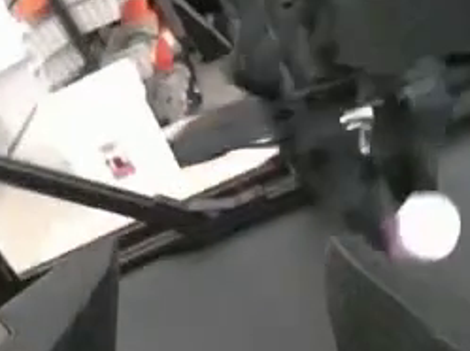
Determine whether the white cap at (425, 225) is narrower than 0.06 m.

Yes.

What distance is the white cap at (425, 225) from the camera at in meters? A rough figure will do. Reply in plain English.

0.31 m or so.

